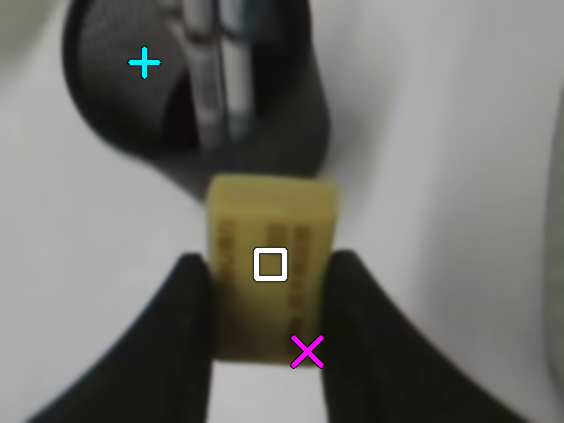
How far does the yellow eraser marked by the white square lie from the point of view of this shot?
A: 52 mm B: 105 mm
B

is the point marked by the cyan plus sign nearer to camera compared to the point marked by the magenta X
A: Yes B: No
B

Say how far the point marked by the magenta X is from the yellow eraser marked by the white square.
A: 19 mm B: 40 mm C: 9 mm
A

